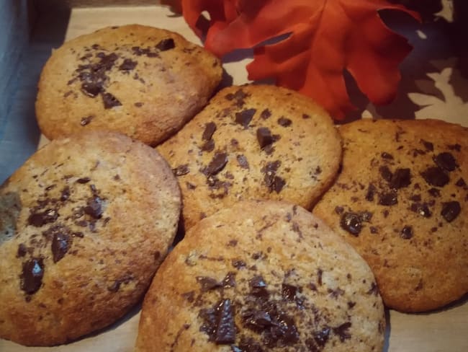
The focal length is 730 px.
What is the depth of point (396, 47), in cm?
35.1
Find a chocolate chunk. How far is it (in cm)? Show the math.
Location: (225, 324)
Endpoints: (225, 299), (225, 343)
Size in the image = 343 - 299 = 44 px
Physical size ≈ 1.7 cm
Distance from the camera = focal length * physical size / size in the image = 730 * 1.7 / 44 = 28.2 cm
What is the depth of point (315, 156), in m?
0.328
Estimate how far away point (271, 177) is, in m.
0.326
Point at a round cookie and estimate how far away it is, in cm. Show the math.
Location: (125, 84)
Endpoints: (37, 94), (220, 72)
Size in the image = sqrt((220 - 37)^2 + (94 - 72)^2) = 184 px
Physical size ≈ 8.8 cm
Distance from the camera = focal length * physical size / size in the image = 730 * 8.8 / 184 = 34.9 cm
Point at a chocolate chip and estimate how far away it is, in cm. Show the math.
Location: (32, 275)
Endpoints: (28, 293), (36, 258)
Size in the image = sqrt((36 - 28)^2 + (293 - 258)^2) = 36 px
Physical size ≈ 1.5 cm
Distance from the camera = focal length * physical size / size in the image = 730 * 1.5 / 36 = 30.4 cm
